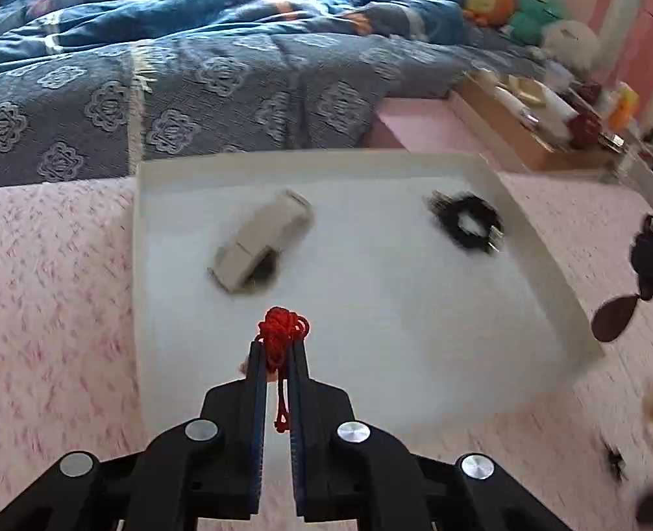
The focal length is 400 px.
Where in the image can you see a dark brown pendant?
(614,319)

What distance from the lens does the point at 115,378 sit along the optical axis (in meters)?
0.211

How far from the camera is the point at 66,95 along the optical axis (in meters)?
0.440

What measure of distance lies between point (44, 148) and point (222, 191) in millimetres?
379

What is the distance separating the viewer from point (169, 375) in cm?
22.1

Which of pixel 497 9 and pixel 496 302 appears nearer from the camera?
pixel 496 302

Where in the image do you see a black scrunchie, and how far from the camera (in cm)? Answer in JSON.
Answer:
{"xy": [466, 225], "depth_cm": 35.7}

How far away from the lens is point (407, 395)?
0.248 meters

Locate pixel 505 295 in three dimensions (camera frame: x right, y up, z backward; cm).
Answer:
(15.3, -2.5, -31.7)

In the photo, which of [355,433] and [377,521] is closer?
[377,521]

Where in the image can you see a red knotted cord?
(283, 330)

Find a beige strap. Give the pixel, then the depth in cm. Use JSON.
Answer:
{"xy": [263, 245], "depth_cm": 25.3}

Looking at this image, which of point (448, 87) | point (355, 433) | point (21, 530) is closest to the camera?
point (21, 530)

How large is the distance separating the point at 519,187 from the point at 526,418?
27.2 cm

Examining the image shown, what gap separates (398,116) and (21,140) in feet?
1.971

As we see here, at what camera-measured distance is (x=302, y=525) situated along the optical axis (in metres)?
0.187

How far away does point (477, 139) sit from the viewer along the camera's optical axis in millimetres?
650

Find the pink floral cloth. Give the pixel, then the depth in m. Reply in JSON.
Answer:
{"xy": [4, 322], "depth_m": 0.208}

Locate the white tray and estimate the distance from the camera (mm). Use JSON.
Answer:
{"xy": [546, 258], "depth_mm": 319}

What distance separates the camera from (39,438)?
17.4 centimetres

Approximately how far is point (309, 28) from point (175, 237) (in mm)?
673

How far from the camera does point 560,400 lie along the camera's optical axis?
268mm

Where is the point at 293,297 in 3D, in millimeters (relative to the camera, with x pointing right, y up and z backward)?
(-23, -22, -273)
